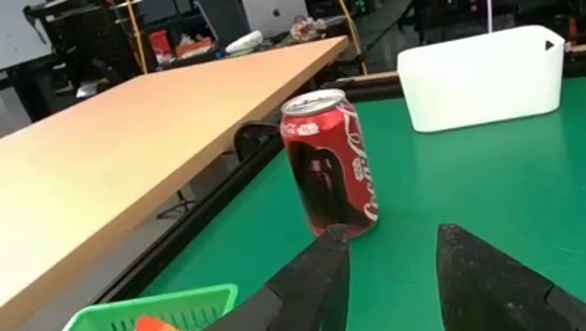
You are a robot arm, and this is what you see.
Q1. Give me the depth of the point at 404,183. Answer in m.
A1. 0.49 metres.

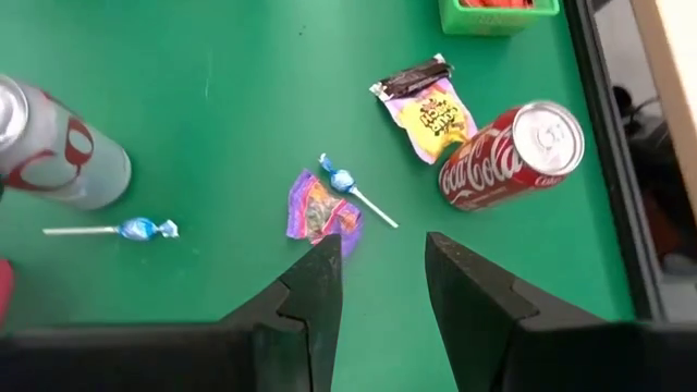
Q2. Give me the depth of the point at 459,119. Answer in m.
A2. 0.35 metres.

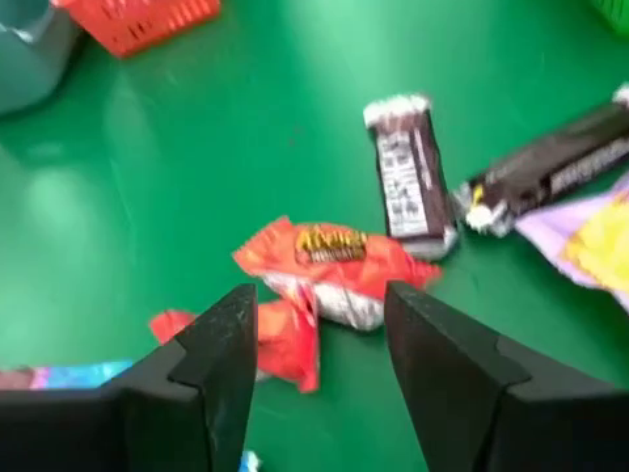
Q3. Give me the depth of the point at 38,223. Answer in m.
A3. 0.24 metres.

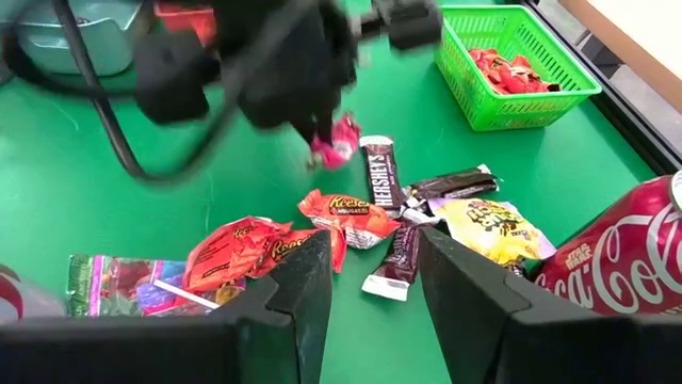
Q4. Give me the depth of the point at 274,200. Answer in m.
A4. 0.28 metres.

